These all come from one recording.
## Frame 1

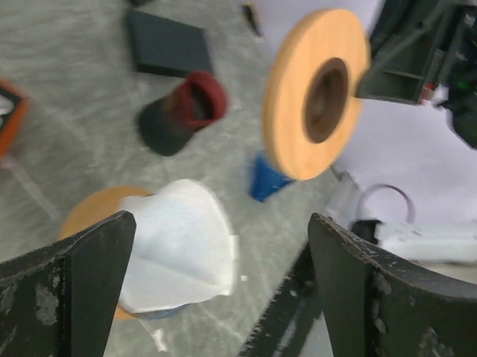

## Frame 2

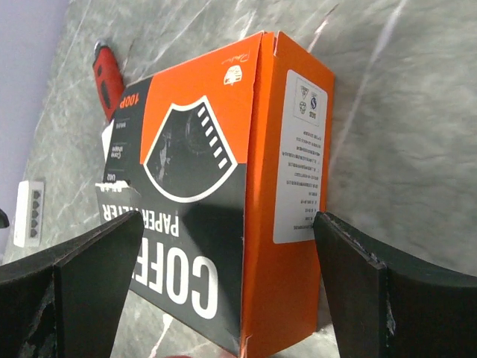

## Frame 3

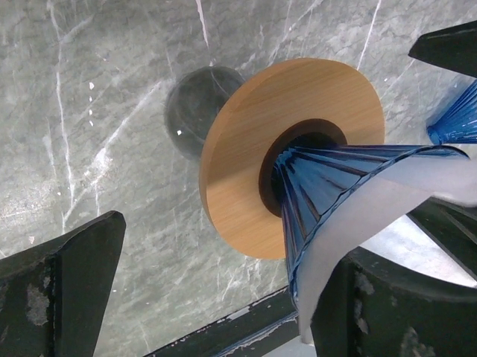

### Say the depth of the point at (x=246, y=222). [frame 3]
~181 mm.

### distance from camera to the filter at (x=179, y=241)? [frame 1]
~230 mm.

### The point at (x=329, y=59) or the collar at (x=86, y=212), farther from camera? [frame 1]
The collar at (x=86, y=212).

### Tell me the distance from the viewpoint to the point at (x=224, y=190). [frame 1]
~580 mm.

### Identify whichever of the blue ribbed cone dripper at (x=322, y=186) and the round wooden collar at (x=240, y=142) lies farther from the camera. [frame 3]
The round wooden collar.

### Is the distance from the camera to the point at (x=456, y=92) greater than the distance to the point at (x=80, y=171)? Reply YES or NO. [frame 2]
NO.

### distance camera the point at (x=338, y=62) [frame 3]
~166 mm.

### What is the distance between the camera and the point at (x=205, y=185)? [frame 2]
~143 mm.

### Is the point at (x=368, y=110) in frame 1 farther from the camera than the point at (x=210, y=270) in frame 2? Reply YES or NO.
YES.

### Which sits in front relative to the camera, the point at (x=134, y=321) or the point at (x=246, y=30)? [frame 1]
The point at (x=134, y=321).

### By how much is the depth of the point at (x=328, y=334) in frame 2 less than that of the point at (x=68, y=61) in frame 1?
291 mm.

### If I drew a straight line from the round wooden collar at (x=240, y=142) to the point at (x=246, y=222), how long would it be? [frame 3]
~48 mm.

